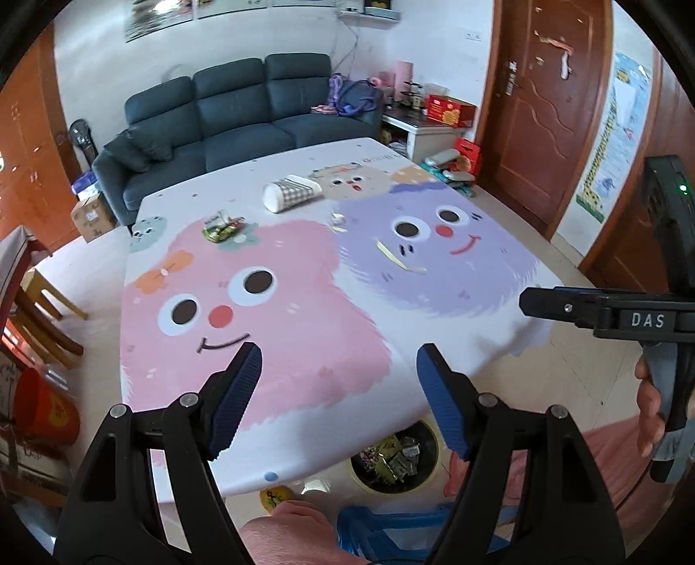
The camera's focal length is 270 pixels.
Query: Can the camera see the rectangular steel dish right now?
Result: no
Query: Give a pixel on the sofa, and its distance along the optical axis in m.
Result: x=235, y=117, 1.745 metres
Query: Is there a thin yellow strip in view?
Result: yes
Query: Depth estimate for the green wrapper at x=222, y=228, please. Answer in a sentence.
Result: Looking through the camera, the green wrapper at x=222, y=228 is about 0.424 metres away.
